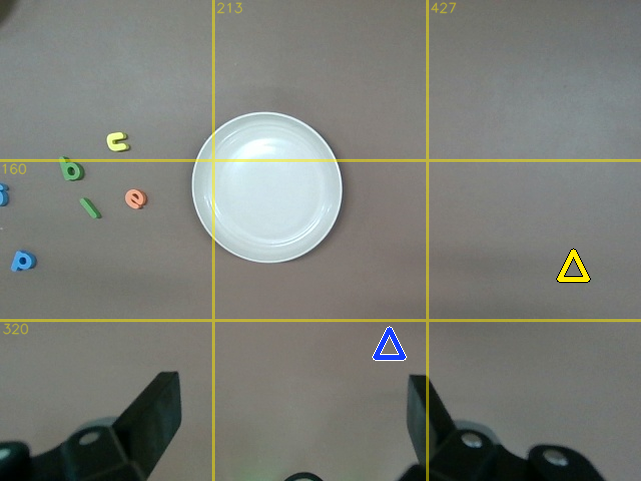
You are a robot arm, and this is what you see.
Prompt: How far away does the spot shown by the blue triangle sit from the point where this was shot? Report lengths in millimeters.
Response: 583 mm

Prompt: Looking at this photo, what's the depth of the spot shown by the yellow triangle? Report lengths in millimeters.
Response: 552 mm

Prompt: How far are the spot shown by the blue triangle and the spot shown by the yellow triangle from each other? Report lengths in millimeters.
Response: 287 mm

